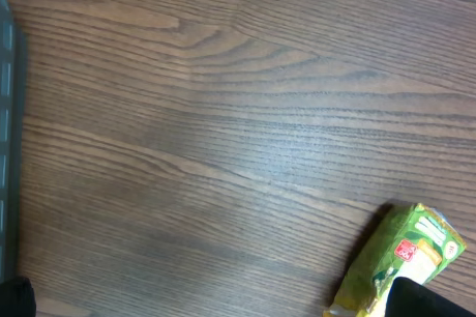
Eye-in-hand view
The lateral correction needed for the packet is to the right.
